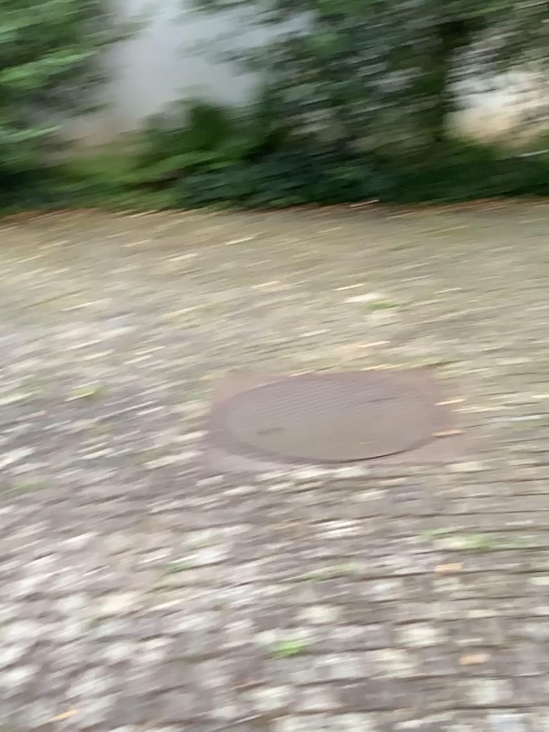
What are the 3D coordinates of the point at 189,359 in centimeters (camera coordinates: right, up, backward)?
(-36, 3, -446)

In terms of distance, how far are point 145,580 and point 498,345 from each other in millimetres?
2199

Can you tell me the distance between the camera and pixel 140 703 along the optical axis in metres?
2.31

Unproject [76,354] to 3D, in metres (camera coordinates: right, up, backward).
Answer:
(-0.86, 0.05, -4.58)

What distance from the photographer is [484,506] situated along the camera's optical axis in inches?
121

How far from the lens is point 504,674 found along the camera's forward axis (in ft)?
7.65

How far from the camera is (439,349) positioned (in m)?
4.42

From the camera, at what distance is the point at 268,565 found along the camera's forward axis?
111 inches

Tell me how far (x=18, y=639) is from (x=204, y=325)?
2.51 metres

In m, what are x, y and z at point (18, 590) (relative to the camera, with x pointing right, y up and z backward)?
(-0.66, -0.58, -2.77)

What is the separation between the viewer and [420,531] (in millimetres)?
2947

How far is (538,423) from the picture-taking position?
3621 mm

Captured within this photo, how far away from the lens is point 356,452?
11.4 feet

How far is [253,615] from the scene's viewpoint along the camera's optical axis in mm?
2604
